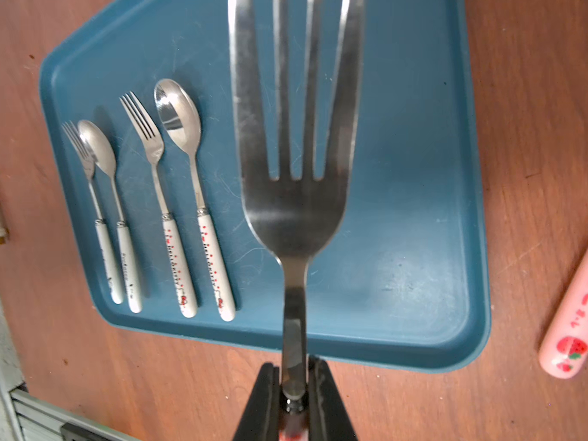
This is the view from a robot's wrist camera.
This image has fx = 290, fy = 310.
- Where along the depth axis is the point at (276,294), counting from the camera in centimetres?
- 21.8 cm
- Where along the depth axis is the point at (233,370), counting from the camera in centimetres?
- 25.7 cm
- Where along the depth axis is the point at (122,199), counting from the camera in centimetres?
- 27.7 cm
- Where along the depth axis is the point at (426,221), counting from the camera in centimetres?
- 16.1 cm
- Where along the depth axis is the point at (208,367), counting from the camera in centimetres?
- 27.1 cm
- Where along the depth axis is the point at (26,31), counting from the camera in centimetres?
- 31.2 cm
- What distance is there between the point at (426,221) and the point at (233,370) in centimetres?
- 20.0 cm
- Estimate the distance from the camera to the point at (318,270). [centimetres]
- 19.8 cm
